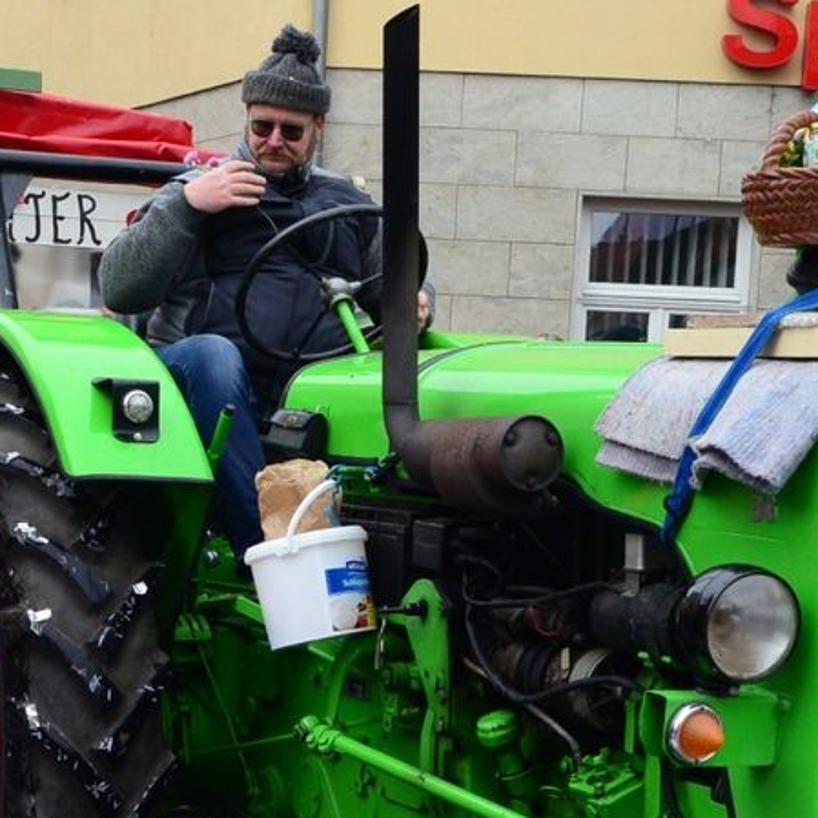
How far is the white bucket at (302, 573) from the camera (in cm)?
325.4
